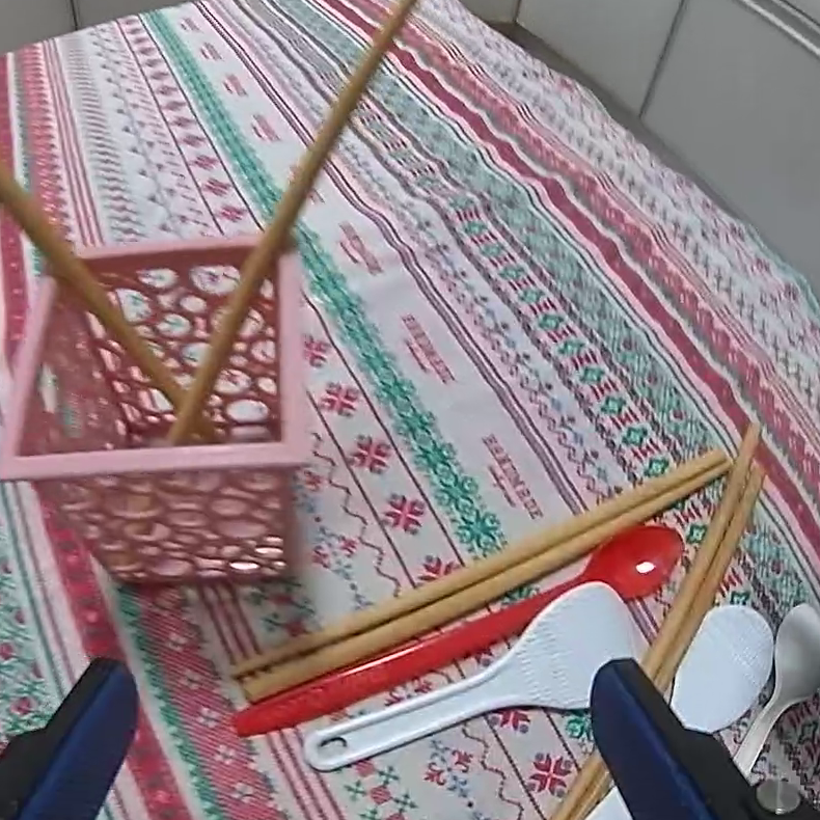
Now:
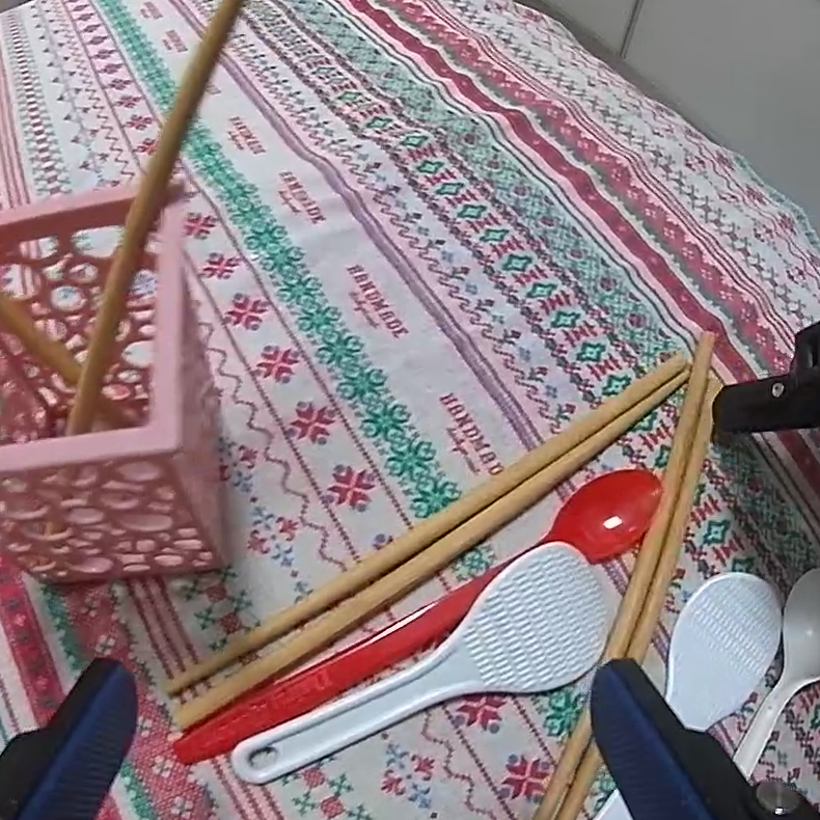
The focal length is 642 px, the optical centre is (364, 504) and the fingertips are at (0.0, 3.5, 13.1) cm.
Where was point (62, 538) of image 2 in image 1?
[158, 539]
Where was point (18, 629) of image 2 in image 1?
[90, 624]
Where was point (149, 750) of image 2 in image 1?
[214, 740]
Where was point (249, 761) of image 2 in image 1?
[317, 752]
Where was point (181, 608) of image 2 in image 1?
[249, 612]
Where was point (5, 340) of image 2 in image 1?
[104, 357]
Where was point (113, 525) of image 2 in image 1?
[210, 530]
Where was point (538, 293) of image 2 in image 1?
[568, 350]
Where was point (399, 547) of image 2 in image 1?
[457, 575]
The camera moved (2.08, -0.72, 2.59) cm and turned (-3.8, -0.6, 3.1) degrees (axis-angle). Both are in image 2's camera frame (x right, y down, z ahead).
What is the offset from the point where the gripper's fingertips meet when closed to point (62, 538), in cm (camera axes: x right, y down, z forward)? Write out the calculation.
In image 1: (158, 539)
Lens distortion: too large to triangulate
Depth by eye ≈ 14.9 cm
Right of the camera ≈ -7.6 cm
Down from the camera ≈ 0.9 cm
From the fingertips = (right, down, depth) − fingertips = (-7.6, 0.9, 14.9) − (0.0, 3.5, 13.1) = (-7.6, -2.6, 1.8) cm
Would the fingertips close on that exact spot? no
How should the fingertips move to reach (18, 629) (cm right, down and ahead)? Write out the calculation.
In image 1: (90, 624)
Lens distortion: too large to triangulate
Depth by eye ≈ 18.0 cm
Right of the camera ≈ -11.0 cm
Down from the camera ≈ 4.0 cm
From the fingertips = (right, down, depth) − fingertips = (-11.0, 4.0, 18.0) − (0.0, 3.5, 13.1) = (-11.0, 0.5, 4.9) cm
Would the fingertips close on that exact spot? no
